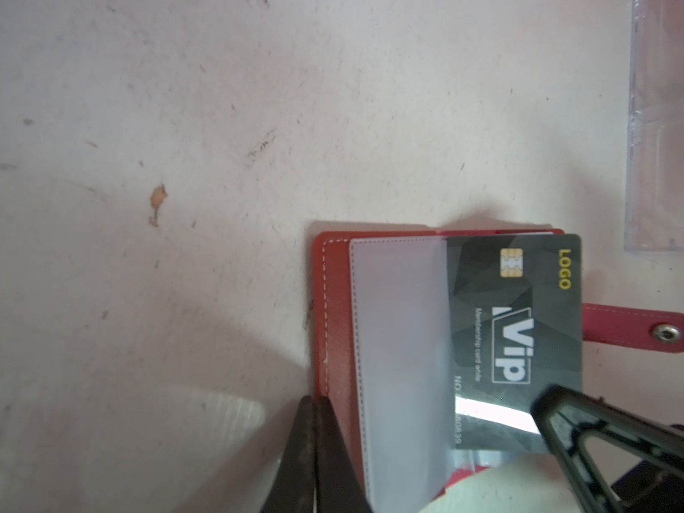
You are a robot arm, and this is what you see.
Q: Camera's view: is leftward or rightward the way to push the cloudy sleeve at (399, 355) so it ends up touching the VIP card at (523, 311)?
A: Rightward
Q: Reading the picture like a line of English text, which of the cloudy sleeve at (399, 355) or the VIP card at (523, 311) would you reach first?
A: The cloudy sleeve
